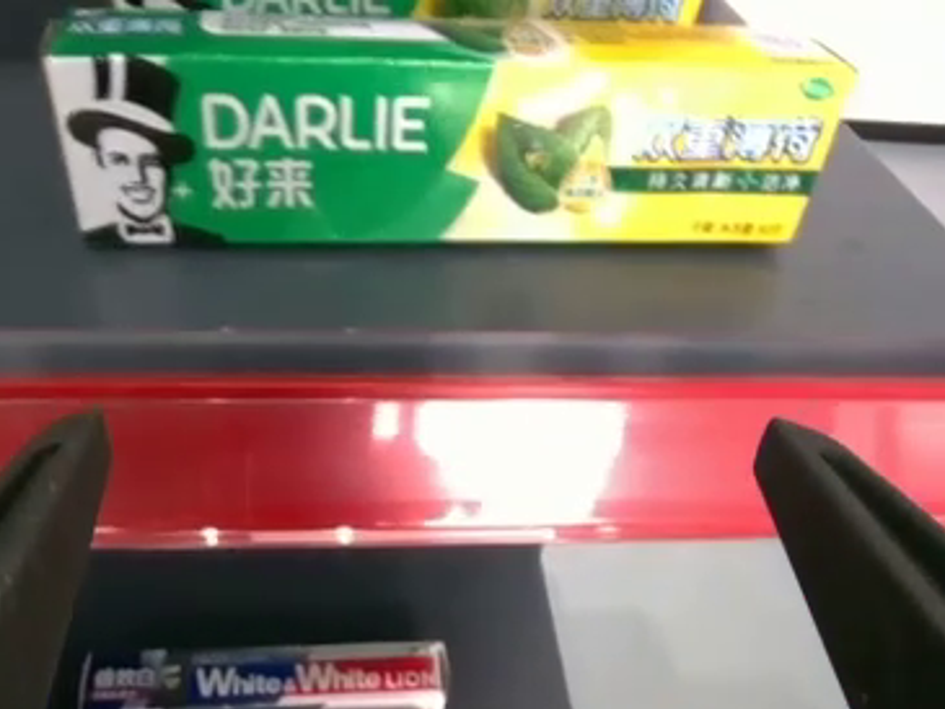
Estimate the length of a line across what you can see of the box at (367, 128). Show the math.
Physical span ≈ 19.3 cm
Edge pixels: (60, 128), (837, 128)
Span in the image = 837 - 60 = 777 px
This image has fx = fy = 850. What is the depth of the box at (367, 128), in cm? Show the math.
Depth = focal length · physical span / span in the image = 850 · 19.3 / 777 = 21.1 cm
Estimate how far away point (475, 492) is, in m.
0.208
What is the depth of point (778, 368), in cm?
20.6
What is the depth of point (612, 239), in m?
0.233
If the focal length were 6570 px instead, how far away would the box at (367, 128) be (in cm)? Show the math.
Depth = focal length · physical span / span in the image = 6570 · 19.3 / 777 = 163.2 cm
